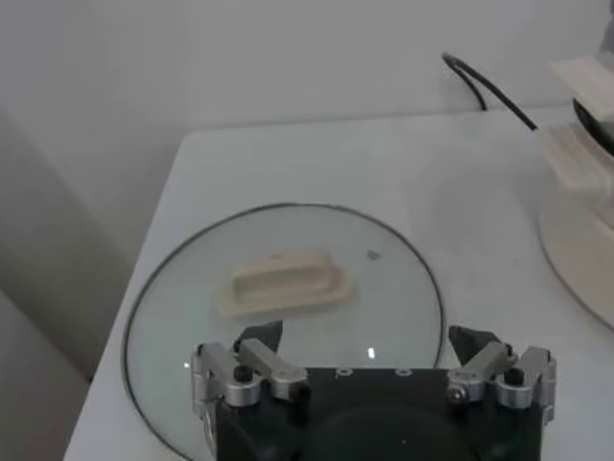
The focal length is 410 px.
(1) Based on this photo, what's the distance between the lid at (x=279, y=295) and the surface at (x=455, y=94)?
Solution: 43.2 centimetres
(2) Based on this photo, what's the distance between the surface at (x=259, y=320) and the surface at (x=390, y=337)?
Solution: 11.3 centimetres
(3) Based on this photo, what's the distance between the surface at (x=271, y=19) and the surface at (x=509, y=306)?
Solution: 43.2 centimetres
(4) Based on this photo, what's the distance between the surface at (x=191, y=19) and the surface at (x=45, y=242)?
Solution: 47.8 centimetres
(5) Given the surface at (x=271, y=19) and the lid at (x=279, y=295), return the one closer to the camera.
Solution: the lid at (x=279, y=295)
